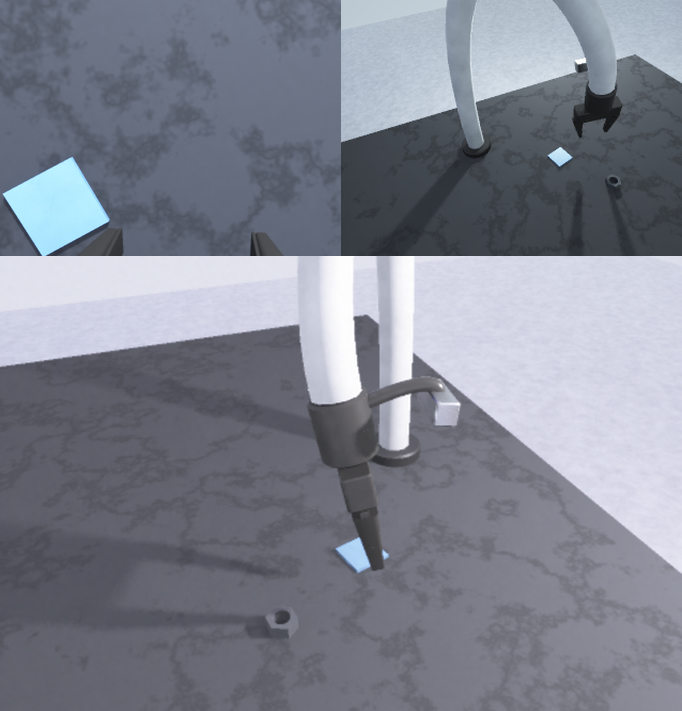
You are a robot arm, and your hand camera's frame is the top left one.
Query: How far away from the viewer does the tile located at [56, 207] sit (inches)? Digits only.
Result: 9.5
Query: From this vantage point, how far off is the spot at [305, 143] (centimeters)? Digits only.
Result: 24.5
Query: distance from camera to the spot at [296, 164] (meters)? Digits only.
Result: 0.246
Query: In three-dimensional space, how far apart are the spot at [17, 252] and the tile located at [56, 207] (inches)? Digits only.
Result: 1.7
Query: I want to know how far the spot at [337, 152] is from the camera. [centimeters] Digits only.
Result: 24.5
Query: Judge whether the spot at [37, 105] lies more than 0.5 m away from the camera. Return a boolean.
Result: False
